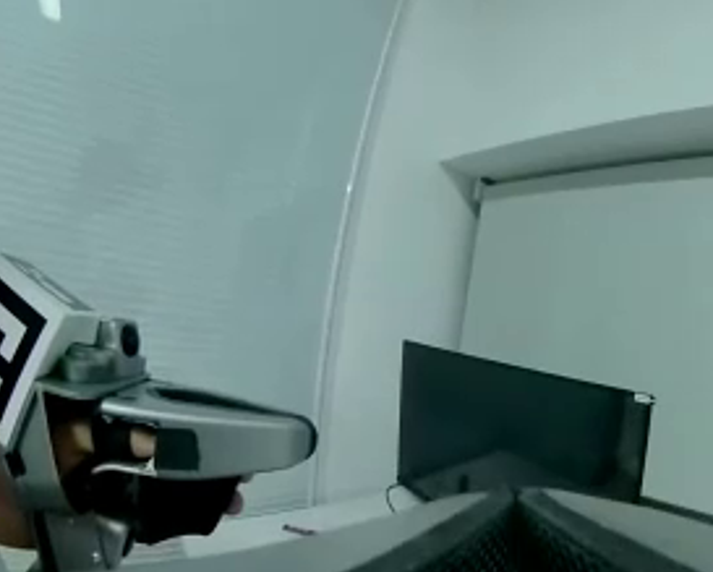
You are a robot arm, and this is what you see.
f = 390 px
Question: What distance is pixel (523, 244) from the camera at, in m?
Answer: roughly 1.096 m

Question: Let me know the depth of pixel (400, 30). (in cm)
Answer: roughly 123.7 cm

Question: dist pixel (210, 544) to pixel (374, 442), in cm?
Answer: roughly 55.6 cm

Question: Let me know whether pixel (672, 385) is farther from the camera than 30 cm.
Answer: yes

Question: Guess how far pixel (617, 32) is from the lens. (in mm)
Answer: roughly 791 mm

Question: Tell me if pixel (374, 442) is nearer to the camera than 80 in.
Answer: yes

